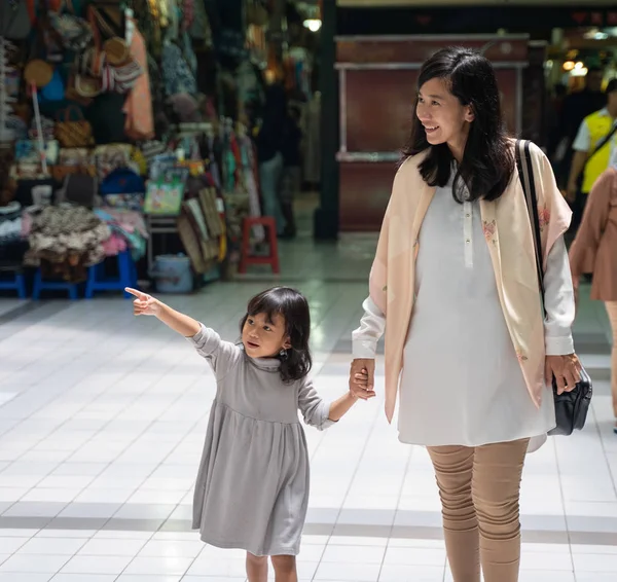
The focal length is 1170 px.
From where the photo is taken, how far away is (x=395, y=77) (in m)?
13.8

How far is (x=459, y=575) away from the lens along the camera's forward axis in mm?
3291

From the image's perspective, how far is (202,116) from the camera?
1194 cm

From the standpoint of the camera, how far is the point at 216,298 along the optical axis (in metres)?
9.96

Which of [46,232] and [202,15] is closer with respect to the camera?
[46,232]

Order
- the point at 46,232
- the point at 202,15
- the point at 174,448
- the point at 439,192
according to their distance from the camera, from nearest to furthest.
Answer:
the point at 439,192 → the point at 174,448 → the point at 46,232 → the point at 202,15

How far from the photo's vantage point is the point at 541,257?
3078mm

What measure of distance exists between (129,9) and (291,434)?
816cm

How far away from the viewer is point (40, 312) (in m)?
9.28

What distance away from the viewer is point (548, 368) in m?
3.05

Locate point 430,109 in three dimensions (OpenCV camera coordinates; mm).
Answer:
(314, -468, 3010)

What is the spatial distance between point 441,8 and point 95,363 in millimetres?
8485

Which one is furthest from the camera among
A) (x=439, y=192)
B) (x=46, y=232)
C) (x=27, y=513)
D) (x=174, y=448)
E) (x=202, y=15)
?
(x=202, y=15)

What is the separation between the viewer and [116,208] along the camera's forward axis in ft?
33.4

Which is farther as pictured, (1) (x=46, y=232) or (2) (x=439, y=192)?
(1) (x=46, y=232)

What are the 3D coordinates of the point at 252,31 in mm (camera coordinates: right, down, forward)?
(-750, -3475, 15617)

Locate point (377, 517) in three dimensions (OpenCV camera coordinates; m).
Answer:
(0.27, 0.88, 4.50)

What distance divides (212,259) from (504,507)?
778 centimetres

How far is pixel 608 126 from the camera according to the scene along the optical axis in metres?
9.51

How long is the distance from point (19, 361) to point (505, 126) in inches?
202

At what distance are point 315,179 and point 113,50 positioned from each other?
11589mm

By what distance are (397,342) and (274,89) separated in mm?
11398

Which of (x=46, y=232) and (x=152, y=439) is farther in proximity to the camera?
(x=46, y=232)
